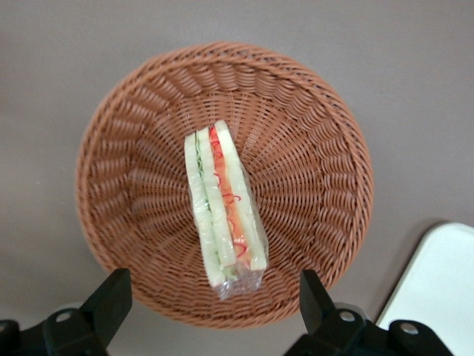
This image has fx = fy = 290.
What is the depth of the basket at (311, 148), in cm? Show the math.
True size ~ 28.3 cm
Opposite edges: (118, 85), (331, 284)
Apparent size = sqrt((331 - 118)**2 + (284 - 85)**2) = 291 px
Depth = focal length * true size / apparent size = 290 * 28.3 / 291 = 28.2 cm
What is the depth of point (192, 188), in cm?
25.4
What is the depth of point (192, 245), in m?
0.335
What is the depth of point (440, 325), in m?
0.373
